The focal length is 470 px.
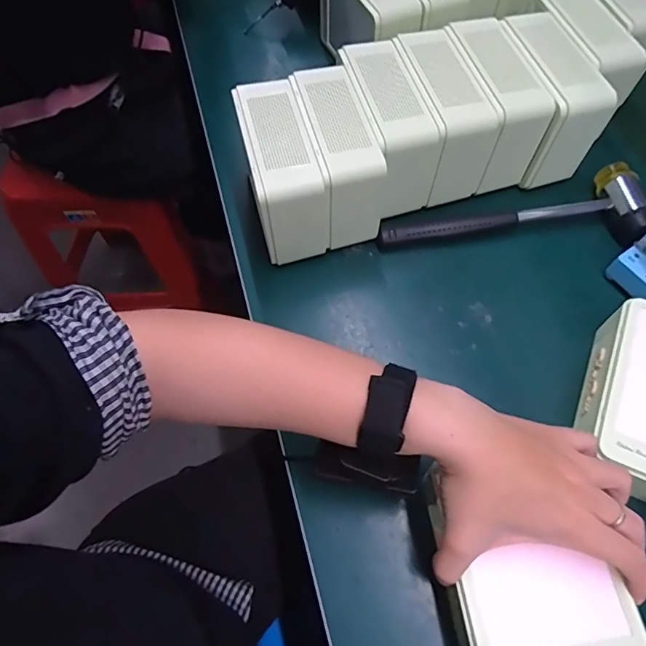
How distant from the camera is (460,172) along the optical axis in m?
0.45

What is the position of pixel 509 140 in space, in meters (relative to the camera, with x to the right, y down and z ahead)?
(0.171, -0.168, 0.433)

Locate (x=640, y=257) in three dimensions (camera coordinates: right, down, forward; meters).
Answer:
(0.280, -0.058, 0.416)

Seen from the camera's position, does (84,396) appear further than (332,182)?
No

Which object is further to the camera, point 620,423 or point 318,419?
point 620,423

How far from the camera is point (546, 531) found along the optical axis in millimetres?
276

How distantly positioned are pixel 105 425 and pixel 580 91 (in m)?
0.45

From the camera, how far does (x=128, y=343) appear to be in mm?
270

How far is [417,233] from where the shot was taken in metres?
0.46

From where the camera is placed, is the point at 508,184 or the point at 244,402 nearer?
the point at 244,402

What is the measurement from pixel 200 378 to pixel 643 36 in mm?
520

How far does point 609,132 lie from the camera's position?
52.9 cm

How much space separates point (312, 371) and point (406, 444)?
7.3 cm

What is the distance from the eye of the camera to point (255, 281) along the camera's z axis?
0.46m

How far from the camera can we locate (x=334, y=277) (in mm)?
464

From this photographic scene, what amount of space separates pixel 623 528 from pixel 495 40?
0.43 m

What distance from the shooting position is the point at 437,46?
17.53 inches

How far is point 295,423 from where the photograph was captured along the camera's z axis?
301 millimetres

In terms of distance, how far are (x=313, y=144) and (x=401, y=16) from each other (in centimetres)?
20.2

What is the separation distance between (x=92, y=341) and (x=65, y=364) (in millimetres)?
19

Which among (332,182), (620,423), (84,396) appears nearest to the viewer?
(84,396)

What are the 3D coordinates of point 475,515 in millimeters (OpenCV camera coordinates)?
(89, 113, 276)

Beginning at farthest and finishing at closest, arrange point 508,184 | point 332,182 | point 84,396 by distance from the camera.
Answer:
point 508,184
point 332,182
point 84,396
